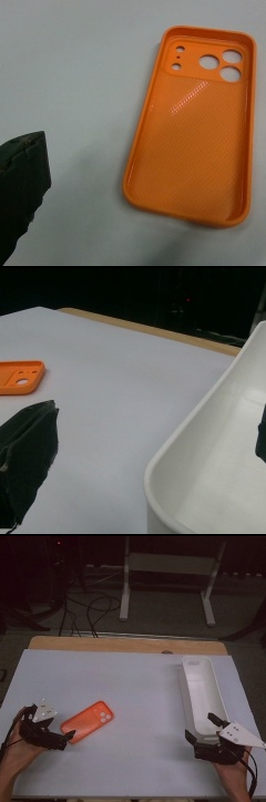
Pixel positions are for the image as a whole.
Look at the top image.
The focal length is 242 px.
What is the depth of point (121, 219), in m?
0.14
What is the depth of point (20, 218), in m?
0.07
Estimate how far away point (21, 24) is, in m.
0.24
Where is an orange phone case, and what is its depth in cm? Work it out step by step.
Pixel: (193, 125)
Edges: (140, 117), (253, 133)
Span in the image = √((253 − 140)² + (133 − 117)²) = 114 px
Actual span ≈ 7.7 cm
Distance = focal length × actual span ÷ span in the image = 242 × 7.7 ÷ 114 = 16.3 cm
